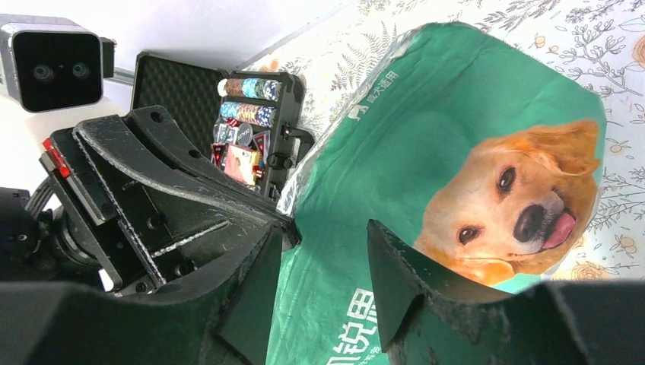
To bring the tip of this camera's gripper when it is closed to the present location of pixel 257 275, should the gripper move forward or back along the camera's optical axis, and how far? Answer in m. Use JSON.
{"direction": "back", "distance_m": 0.051}

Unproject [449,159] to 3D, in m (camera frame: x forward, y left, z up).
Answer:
(0.153, -0.058, 0.013)

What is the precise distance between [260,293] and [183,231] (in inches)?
3.83

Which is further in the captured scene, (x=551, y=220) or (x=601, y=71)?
(x=601, y=71)

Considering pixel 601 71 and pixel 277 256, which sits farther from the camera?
pixel 601 71

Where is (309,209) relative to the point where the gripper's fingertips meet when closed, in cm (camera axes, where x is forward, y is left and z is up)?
(0.9, 0.7, 0.7)

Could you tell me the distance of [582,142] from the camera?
166 mm

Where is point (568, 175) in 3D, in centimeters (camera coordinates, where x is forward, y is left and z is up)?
(17.6, -13.1, 0.6)

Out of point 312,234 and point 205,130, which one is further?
point 205,130

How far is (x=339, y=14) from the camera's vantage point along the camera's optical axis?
0.604m

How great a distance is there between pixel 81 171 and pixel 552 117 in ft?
0.744

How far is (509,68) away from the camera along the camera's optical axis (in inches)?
4.82

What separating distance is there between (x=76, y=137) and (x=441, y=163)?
0.181 metres

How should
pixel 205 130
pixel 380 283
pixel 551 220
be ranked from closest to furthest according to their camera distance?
pixel 380 283 → pixel 551 220 → pixel 205 130

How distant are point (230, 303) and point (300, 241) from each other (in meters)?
0.088

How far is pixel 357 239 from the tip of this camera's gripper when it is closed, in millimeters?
26

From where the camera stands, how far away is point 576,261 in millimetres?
363

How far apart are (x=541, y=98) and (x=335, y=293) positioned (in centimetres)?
13.2

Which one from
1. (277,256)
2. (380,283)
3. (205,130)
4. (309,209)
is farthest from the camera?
(205,130)

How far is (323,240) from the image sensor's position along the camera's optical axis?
0.164 metres

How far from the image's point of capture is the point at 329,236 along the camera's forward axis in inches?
6.46

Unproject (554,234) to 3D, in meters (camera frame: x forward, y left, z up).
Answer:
(0.193, -0.136, -0.029)

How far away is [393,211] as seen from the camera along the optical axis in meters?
0.167

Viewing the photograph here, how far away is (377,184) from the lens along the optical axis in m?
0.159

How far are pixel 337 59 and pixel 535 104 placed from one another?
1.668 feet

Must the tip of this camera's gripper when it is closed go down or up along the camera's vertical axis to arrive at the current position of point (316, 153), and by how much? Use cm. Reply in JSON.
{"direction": "up", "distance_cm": 3.3}

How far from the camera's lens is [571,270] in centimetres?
36.5
